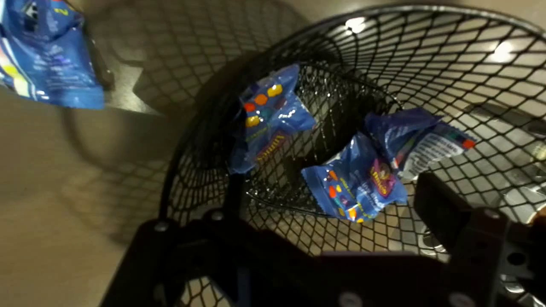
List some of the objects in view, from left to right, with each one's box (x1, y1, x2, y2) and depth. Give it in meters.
1. blue snack packet: [0, 0, 104, 109], 0.145 m
2. blue snack packet: [229, 64, 316, 174], 0.191 m

